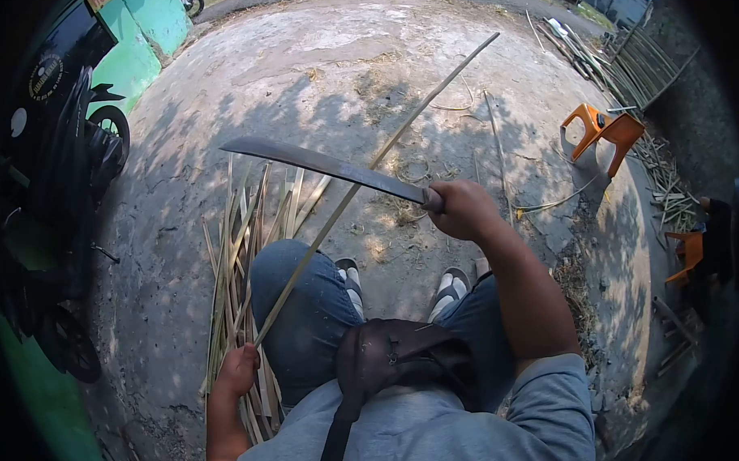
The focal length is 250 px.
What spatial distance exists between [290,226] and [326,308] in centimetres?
47.5

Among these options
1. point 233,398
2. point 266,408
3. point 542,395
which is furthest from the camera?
point 266,408

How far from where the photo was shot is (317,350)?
360mm

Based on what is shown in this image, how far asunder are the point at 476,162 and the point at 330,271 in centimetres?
76.4

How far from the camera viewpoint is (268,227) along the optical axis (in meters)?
0.811

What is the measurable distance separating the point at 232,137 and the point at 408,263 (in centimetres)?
92.2

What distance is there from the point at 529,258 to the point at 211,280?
902 mm

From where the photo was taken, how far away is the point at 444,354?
12.50 inches

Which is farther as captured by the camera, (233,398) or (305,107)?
(305,107)

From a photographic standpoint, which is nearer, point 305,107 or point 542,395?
point 542,395

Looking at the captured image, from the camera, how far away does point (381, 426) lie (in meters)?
0.241

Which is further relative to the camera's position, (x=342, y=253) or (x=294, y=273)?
(x=342, y=253)

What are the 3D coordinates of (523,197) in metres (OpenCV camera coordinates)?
(0.615, -0.134, 0.856)

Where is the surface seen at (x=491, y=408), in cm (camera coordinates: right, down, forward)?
(20.8, 30.4, 30.7)

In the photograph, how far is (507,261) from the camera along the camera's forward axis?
306 mm

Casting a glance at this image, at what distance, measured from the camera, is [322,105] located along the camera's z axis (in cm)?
101.4

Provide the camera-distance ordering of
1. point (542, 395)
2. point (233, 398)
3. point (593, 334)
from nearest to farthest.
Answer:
point (542, 395), point (233, 398), point (593, 334)

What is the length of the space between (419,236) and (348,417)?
26.42 inches

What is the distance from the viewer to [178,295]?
0.691 meters

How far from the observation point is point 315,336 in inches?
14.18

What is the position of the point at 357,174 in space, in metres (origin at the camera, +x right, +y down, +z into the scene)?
(-0.016, -0.073, 0.322)

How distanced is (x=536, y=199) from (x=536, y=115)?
55.4 cm

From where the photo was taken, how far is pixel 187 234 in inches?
30.80
